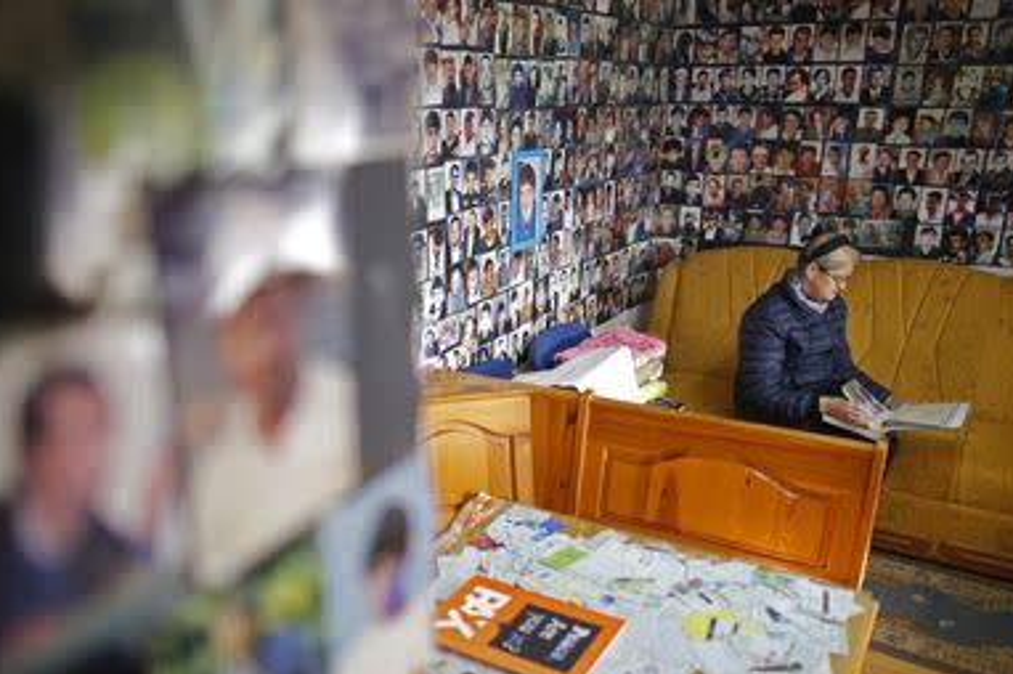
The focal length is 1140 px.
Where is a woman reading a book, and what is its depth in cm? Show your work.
Location: (802, 346)
Opposite edges: (791, 425), (820, 234)
Apparent size = sqrt((820 - 791)**2 + (425 - 234)**2) = 193 px
True size ~ 72.0 cm
Distance from the camera = focal length * true size / apparent size = 1140 * 72.0 / 193 = 425.3 cm
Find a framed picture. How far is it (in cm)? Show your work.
Location: (526, 197)
Opposite edges: (523, 248), (529, 149)
Apparent size = sqrt((529 - 523)**2 + (248 - 149)**2) = 99 px
True size ~ 39.0 cm
Distance from the camera = focal length * true size / apparent size = 1140 * 39.0 / 99 = 449.1 cm
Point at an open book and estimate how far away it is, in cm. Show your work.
Location: (897, 415)
Opposite edges: (823, 415), (963, 417)
Apparent size = sqrt((963 - 823)**2 + (417 - 415)**2) = 140 px
True size ~ 52.9 cm
Distance from the camera = focal length * true size / apparent size = 1140 * 52.9 / 140 = 430.8 cm
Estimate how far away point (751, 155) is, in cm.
561.5
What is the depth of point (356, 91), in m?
1.618
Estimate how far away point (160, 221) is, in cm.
148.5
